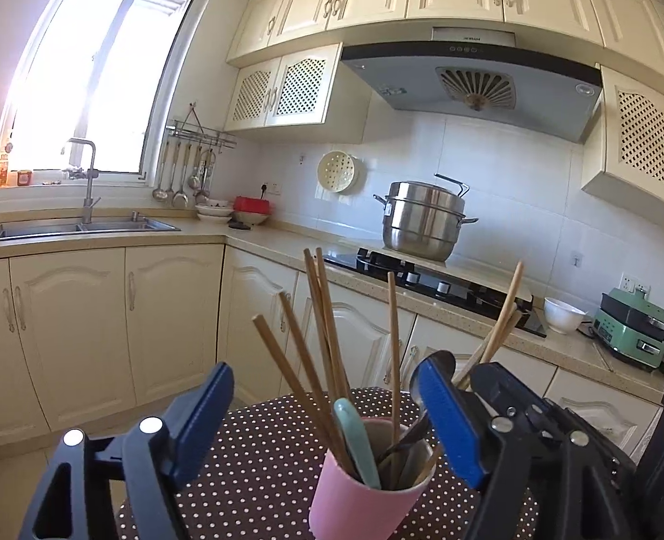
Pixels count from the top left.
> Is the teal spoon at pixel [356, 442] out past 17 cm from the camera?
No.
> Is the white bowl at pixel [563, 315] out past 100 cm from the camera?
No.
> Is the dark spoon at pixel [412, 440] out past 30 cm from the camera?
No.
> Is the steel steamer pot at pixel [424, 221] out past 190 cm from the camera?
No.
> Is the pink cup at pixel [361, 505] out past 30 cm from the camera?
No.
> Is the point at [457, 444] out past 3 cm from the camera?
Yes.
